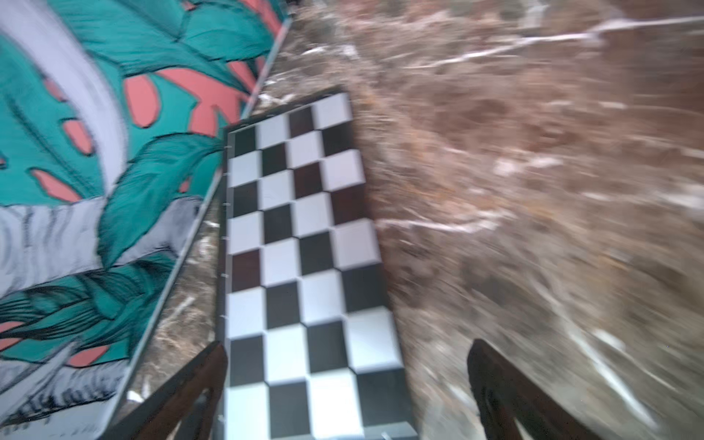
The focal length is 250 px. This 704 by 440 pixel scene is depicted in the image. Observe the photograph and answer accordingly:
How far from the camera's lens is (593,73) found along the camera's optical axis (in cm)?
21.7

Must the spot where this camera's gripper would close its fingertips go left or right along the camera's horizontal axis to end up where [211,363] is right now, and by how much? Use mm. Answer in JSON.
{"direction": "left", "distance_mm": 47}

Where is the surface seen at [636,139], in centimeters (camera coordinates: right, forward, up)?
(22.6, 19.1, 5.3)

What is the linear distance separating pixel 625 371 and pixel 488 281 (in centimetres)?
8.4

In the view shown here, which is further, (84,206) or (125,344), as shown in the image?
(125,344)

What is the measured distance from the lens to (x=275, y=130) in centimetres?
27.2

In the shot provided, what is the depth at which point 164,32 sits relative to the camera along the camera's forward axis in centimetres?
27.5

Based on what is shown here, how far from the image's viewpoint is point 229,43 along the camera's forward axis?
13.86 inches

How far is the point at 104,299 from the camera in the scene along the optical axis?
10.63 inches

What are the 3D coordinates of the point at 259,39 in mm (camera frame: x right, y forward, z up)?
(-139, 399, 263)

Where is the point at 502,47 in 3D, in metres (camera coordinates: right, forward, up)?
(0.160, 0.250, 0.158)

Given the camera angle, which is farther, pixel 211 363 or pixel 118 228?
pixel 118 228

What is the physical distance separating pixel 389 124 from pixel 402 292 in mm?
157

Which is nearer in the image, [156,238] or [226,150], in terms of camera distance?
[226,150]

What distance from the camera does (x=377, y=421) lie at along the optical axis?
0.536ft

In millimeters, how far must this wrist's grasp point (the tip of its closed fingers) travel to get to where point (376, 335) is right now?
89

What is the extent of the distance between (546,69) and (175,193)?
433mm

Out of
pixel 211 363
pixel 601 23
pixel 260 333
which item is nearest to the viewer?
pixel 211 363

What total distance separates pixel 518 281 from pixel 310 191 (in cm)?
18.0

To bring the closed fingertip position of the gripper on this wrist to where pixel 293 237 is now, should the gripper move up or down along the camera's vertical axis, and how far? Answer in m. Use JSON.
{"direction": "up", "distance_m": 0.031}

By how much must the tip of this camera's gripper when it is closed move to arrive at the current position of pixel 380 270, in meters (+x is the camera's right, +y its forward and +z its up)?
(0.027, 0.093, 0.010)

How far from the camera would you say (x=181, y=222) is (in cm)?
33.8

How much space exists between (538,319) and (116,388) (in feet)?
1.47

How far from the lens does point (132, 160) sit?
0.27m

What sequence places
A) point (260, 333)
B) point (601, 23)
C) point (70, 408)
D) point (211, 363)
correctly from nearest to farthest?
1. point (211, 363)
2. point (260, 333)
3. point (601, 23)
4. point (70, 408)

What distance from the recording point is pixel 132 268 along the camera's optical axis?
11.46 inches

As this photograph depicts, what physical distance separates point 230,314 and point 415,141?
0.730 feet
